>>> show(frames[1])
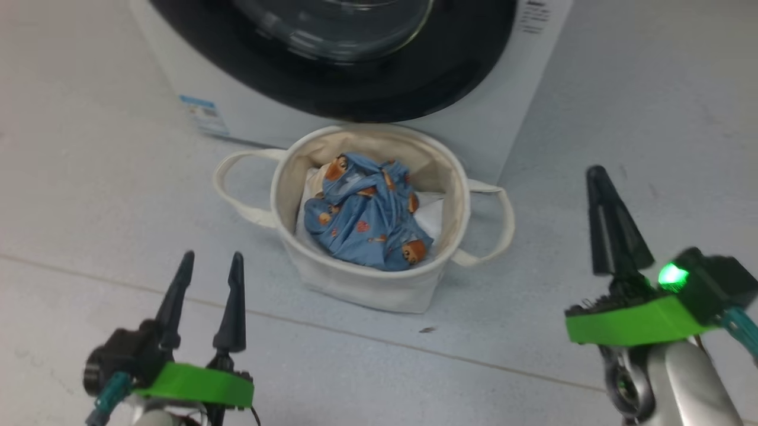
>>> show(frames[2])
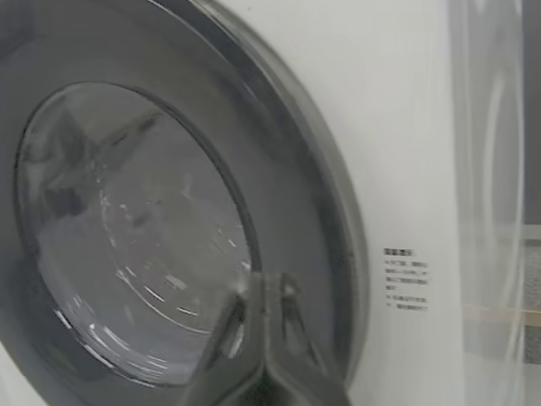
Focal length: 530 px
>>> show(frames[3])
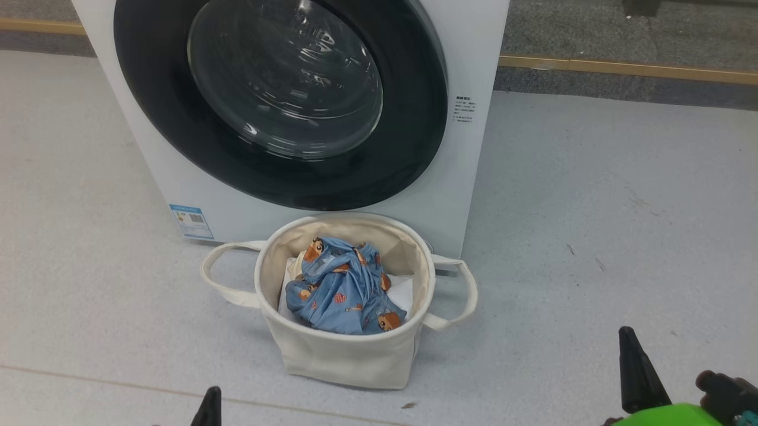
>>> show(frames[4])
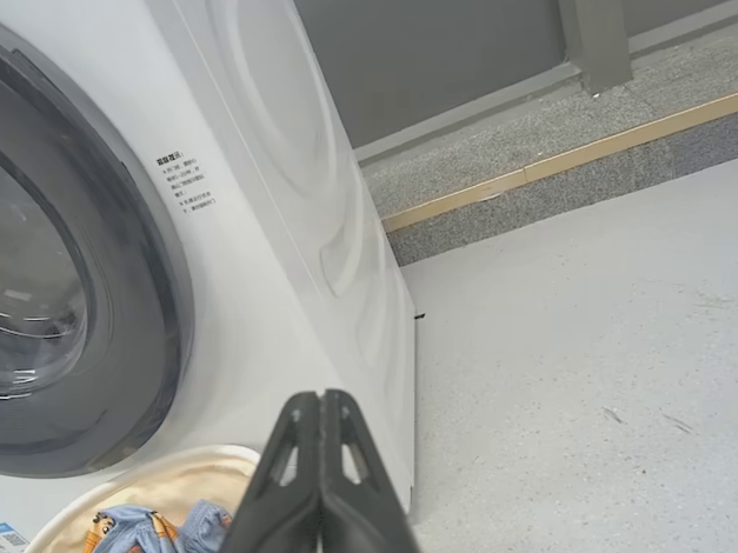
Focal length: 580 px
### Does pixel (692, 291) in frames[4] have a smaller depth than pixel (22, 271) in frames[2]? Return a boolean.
False

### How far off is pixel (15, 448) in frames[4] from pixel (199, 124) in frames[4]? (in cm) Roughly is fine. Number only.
42

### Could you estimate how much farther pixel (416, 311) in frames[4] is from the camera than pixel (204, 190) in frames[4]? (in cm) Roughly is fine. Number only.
59

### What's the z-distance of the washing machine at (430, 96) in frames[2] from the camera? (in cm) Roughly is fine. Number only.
33

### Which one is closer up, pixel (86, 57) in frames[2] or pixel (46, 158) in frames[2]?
pixel (86, 57) in frames[2]

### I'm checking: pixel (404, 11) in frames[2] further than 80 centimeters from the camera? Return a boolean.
False

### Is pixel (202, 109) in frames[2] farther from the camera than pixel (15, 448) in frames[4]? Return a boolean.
False

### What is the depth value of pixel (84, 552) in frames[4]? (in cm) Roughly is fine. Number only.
53

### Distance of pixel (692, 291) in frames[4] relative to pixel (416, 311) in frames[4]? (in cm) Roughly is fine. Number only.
42

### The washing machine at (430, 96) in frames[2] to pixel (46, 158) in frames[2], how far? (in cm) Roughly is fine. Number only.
40

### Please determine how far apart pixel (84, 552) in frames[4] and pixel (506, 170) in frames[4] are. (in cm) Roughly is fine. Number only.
93

